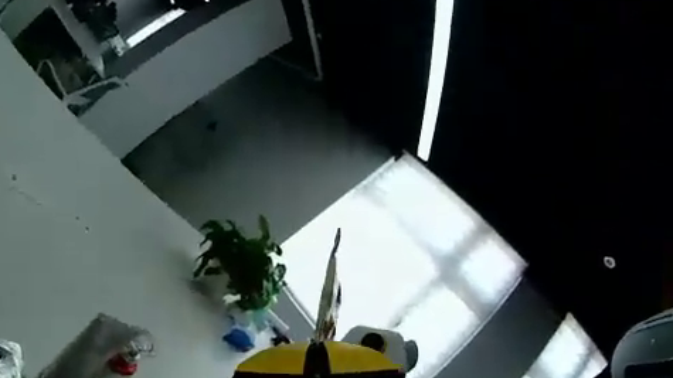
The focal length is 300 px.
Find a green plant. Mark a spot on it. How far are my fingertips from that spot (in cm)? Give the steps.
Where the fingertips would meet: pixel (301, 320), depth ≈ 12.4 cm
Green plant: pixel (242, 258), depth ≈ 109.0 cm
Forward = object depth - fingertip depth = 109.0 - 12.4 = 96.6 cm
Right of the fingertips ≈ -23.8 cm
Down from the fingertips ≈ 15.0 cm
Distance = √(forward² + right² + down²) = √(96.6² + (-23.8)² + 15.0²) = 100.6 cm
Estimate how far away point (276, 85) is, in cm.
383.0
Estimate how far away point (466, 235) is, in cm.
254.3
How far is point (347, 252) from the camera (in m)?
2.69
